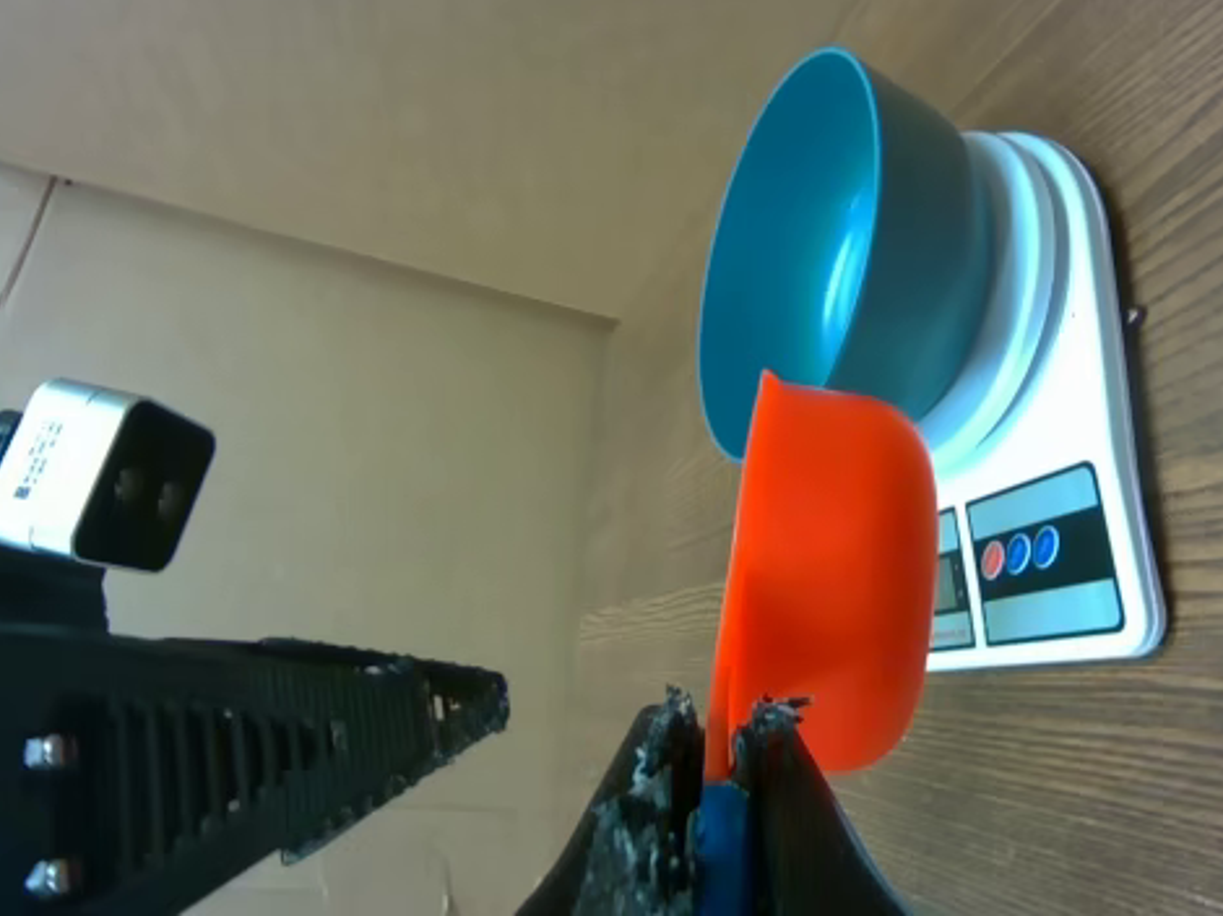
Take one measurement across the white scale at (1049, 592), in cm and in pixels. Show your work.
Actual size ≈ 6.6 cm
Edge pixels: (939, 402), (1126, 394)
Apparent size = sqrt((1126 - 939)^2 + (402 - 394)^2) = 187 px
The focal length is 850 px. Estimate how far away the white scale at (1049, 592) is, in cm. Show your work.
Depth = focal length * actual size / apparent size = 850 * 6.6 / 187 = 30.0 cm
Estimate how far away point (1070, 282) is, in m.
0.297
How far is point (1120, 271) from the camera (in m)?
0.306
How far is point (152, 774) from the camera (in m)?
0.156
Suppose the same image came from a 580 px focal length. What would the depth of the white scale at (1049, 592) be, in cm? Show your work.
Depth = focal length * actual size / apparent size = 580 * 6.6 / 187 = 20.5 cm
